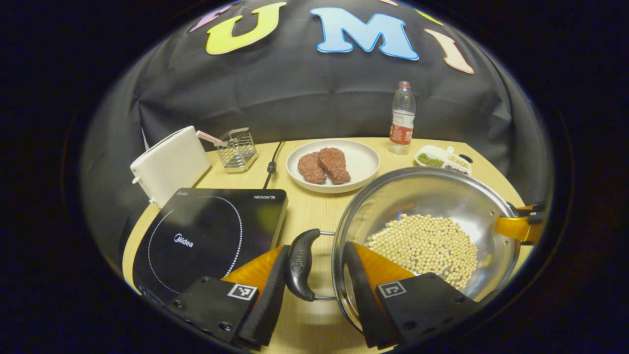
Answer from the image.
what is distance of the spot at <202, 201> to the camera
~22.4 cm.
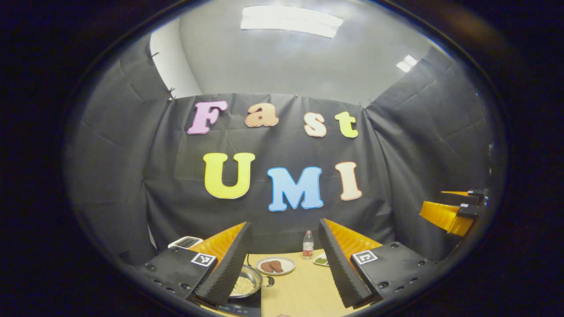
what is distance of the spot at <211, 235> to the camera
~71.3 cm.
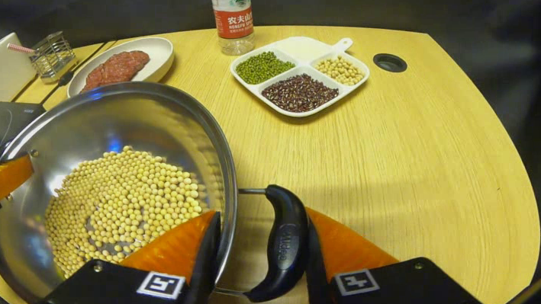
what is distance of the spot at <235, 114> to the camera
~27.5 cm.
